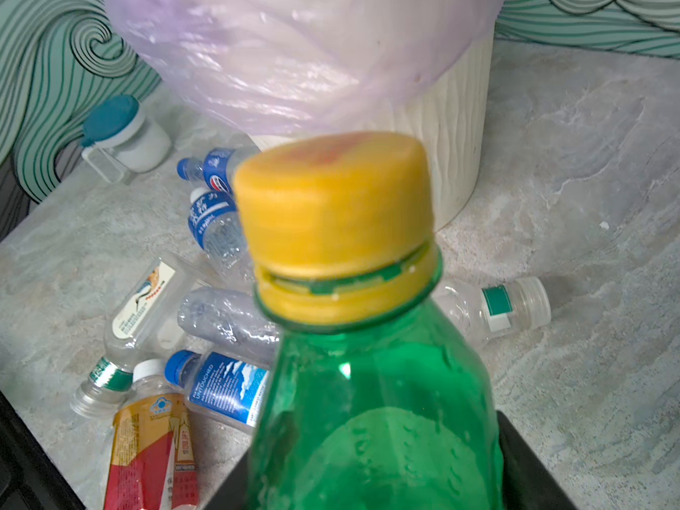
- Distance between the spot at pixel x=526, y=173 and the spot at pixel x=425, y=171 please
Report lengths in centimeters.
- ~37.4 centimeters
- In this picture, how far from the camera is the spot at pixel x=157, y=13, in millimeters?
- ~163 millimeters
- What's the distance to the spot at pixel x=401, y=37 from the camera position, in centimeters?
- ~16.9 centimeters
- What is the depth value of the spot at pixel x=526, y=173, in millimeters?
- ~365 millimeters
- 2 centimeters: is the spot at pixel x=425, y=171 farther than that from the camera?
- yep
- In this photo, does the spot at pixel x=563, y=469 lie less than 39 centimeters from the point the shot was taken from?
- yep
